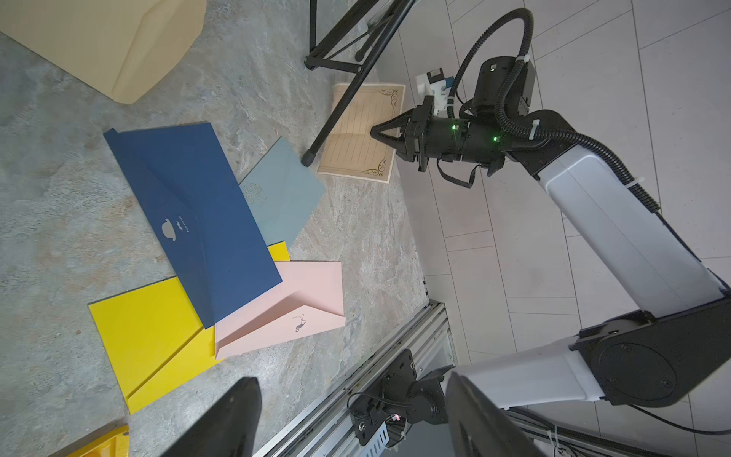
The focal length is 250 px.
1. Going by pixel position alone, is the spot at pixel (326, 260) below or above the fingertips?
above
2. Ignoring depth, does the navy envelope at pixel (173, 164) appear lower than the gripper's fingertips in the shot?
no
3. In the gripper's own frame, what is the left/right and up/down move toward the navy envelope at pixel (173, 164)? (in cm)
left 21.4 cm / up 2.7 cm
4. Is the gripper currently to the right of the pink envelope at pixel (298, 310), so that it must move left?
yes
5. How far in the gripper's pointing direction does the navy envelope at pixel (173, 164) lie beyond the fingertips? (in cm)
24.5 cm
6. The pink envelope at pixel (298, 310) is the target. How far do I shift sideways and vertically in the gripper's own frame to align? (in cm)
left 8.1 cm / down 16.1 cm
